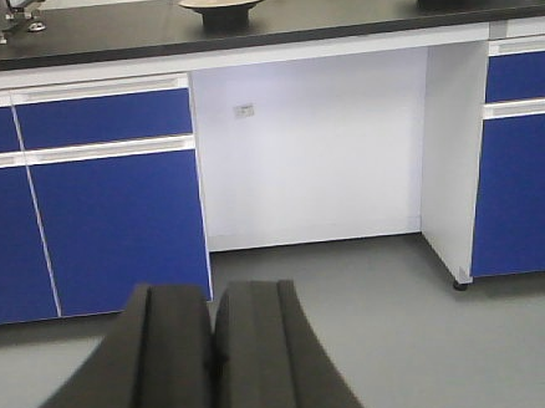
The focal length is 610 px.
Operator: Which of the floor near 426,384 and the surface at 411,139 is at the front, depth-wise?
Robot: The floor near 426,384
